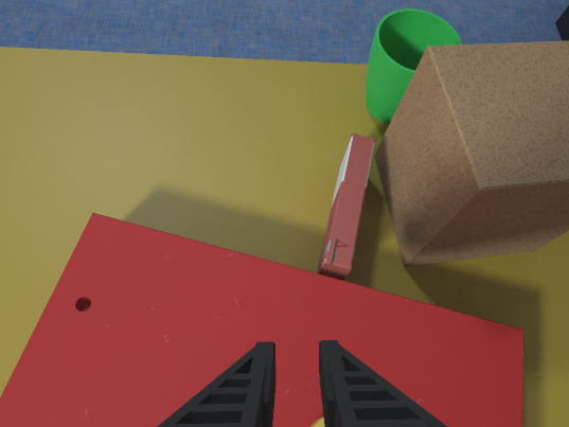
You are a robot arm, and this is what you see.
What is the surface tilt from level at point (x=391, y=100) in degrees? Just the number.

82

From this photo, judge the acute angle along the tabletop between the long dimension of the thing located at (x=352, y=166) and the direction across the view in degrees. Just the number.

76

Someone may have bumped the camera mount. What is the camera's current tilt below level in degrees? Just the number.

64

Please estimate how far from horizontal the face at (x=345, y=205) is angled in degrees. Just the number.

0

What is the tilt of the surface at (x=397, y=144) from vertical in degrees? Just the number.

0

